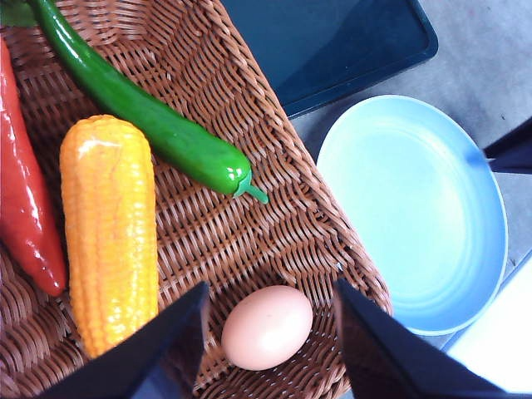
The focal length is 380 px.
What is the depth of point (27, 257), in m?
0.19
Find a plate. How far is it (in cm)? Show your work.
Position in the image: (412, 182)
Edge pixels: (368, 99), (479, 314)
Apparent span = √((479 − 368)² + (314 − 99)²) = 242 px
Actual span ≈ 21.4 cm
Depth = focal length × actual span / apparent span = 380 × 21.4 / 242 = 33.6 cm
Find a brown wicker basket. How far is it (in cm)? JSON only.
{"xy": [181, 49], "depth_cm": 26.1}
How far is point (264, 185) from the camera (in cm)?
25.6
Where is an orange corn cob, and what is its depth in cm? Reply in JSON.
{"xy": [108, 190], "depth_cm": 19.2}
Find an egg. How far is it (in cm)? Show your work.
Position in the image: (267, 328)
Edge pixels: (229, 360), (304, 295)
Apparent span = √((304 − 229)² + (360 − 295)²) = 99 px
Actual span ≈ 5.8 cm
Depth = focal length × actual span / apparent span = 380 × 5.8 / 99 = 22.3 cm
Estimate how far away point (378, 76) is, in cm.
36.1
